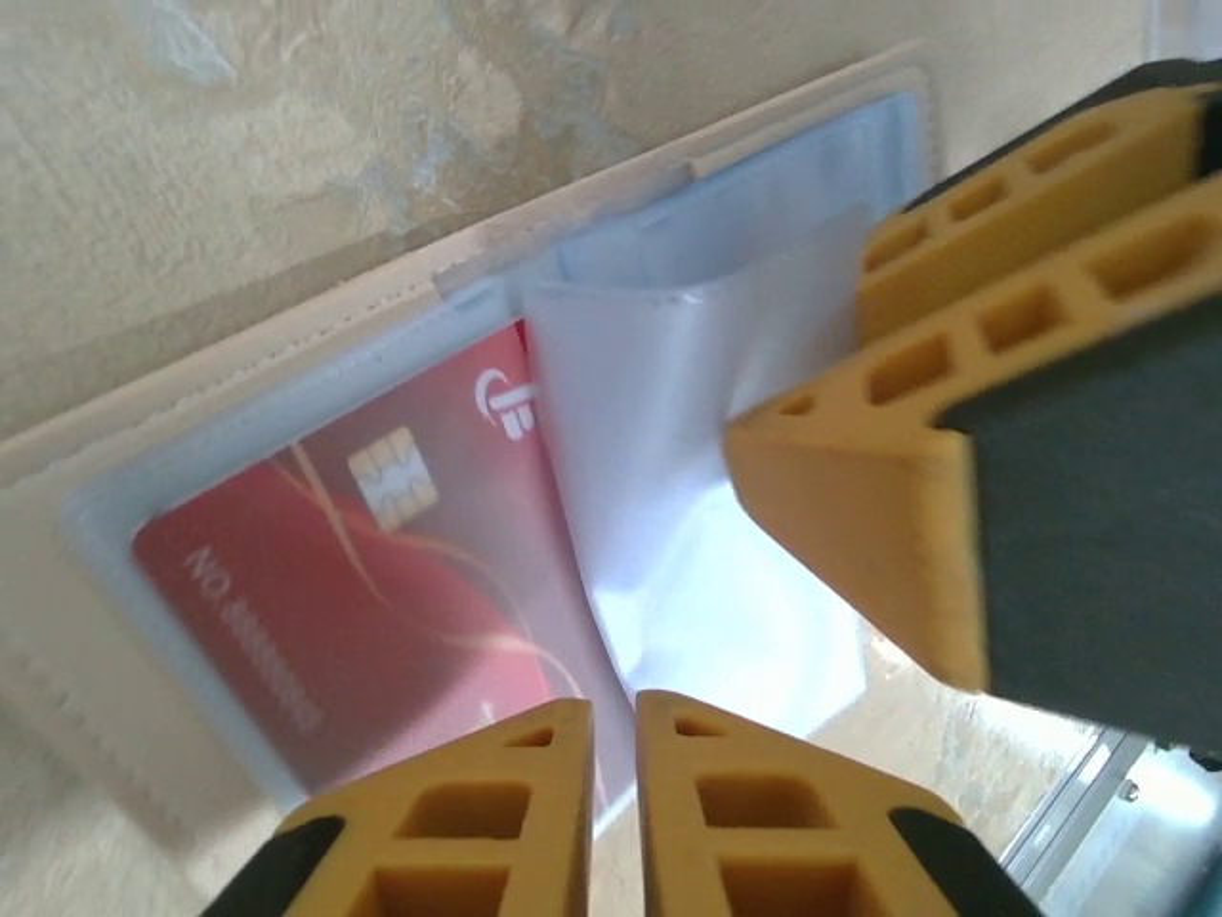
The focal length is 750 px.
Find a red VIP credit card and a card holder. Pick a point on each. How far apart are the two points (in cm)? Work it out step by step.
Red VIP credit card: at (375, 583), depth ≈ 9.8 cm
Card holder: at (100, 669), depth ≈ 8.3 cm
Offset in the image plane ≈ 2.8 cm
Depth offset = 9.8 - 8.3 = 1.5 cm
Total distance = √(offset in the image plane² + depth offset²) = √(2.8² + 1.5²) = 3.2 cm
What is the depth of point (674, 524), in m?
0.11
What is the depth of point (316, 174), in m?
0.08
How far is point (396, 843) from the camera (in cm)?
6.1
